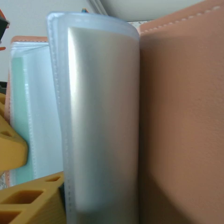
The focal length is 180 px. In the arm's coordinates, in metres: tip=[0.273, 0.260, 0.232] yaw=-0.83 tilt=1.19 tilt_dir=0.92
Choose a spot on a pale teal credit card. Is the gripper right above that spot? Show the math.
Pale teal credit card: at (22, 116)
Where the gripper would land: (140, 178)
Gap right in the image ≈ -0.062 m
Gap up in the image ≈ 0.035 m
Image right, in the arm's axes = (cos(yaw), sin(yaw)) = (cos(-0.83), sin(-0.83)) = (0.675, -0.738)
Image up, in the arm's axes = (-sin(yaw), cos(yaw)) = (0.738, 0.675)
Move = gap right × image right + gap up × image up = -0.062 × (0.675, -0.738) + 0.035 × (0.738, 0.675) = (-0.016, 0.069) m
Target = tip + move = (0.273, 0.260) + (-0.016, 0.069) = (0.257, 0.329) m
Length of the move = √((-0.016)² + 0.069²) = 0.071 m
Lined up (within 0.02 m)? 0.071 ≥ 0.02, so no
